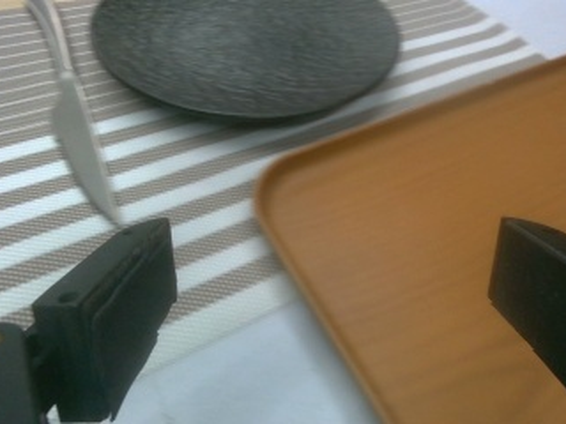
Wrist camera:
(1) I want to know how far the surface at (260, 182) is from the camera. In inches, please. Number only.
Solution: 7.5
(2) Would you say the surface at (181, 179) or the surface at (296, 304) is farther from the camera?
Solution: surface at (181, 179)
(3) I want to know how far the surface at (130, 359) is from the camera. In inches, please. Number only.
Solution: 2.9
(4) The surface at (370, 393) — depth? In inches, please. Number only.
Solution: 5.5
(5) How far does the camera sit from the surface at (283, 124)? In inches, please. Number only.
Solution: 9.3
(6) For this image, determine the depth of the surface at (45, 219). In inches, please. Number only.
Solution: 7.3
(7) Between the surface at (45, 219) and the surface at (296, 304), how far is it? In inches, please. Number only.
Solution: 5.0
